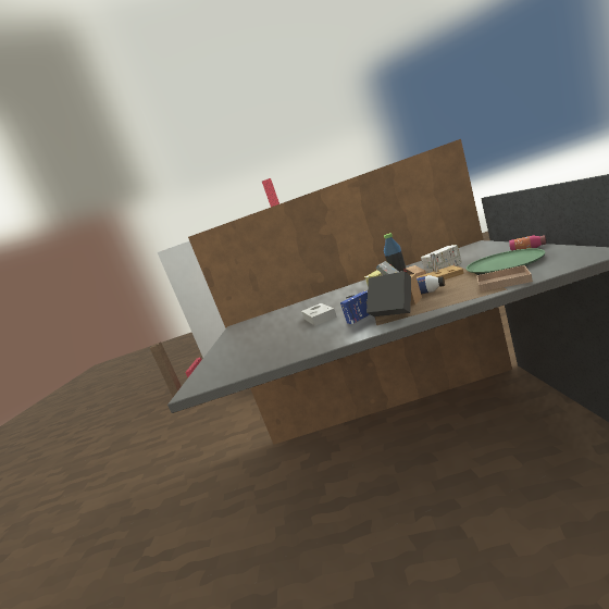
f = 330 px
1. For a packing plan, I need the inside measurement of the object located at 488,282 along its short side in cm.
~9 cm.
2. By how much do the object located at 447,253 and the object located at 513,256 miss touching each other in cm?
~10 cm.
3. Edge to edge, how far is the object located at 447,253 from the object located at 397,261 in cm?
~7 cm.
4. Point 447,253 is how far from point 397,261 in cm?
~18 cm.
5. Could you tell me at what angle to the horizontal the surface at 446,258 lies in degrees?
~90°.
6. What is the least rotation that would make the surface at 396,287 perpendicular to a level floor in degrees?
~39°.
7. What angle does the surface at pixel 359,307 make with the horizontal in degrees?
~90°.
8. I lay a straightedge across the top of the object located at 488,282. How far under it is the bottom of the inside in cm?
~2 cm.
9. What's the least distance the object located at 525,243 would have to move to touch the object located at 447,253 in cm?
~16 cm.
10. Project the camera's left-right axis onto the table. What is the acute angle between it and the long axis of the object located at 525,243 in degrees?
~38°.
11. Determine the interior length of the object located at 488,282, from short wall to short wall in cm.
~12 cm.
